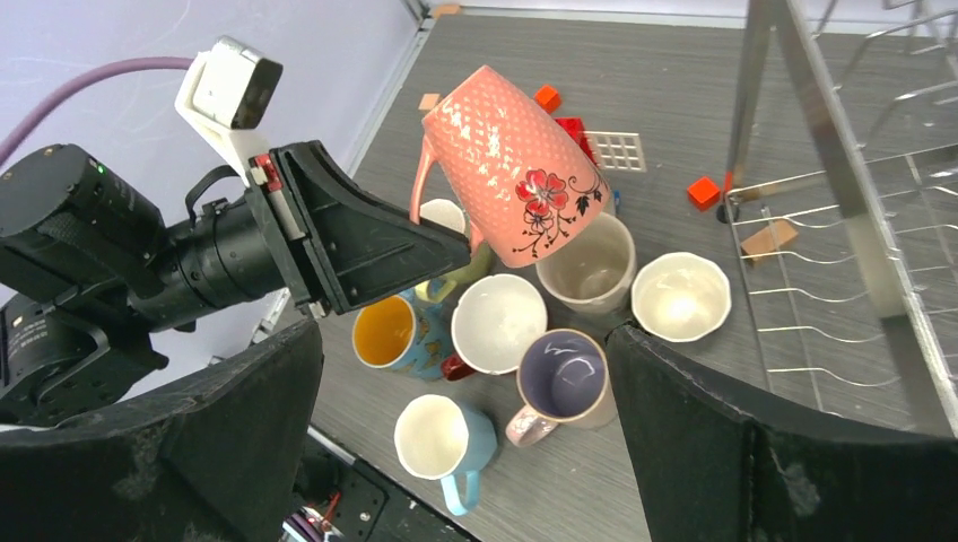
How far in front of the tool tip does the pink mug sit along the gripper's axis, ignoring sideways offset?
12.8 centimetres
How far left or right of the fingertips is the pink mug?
3.5 centimetres to the right
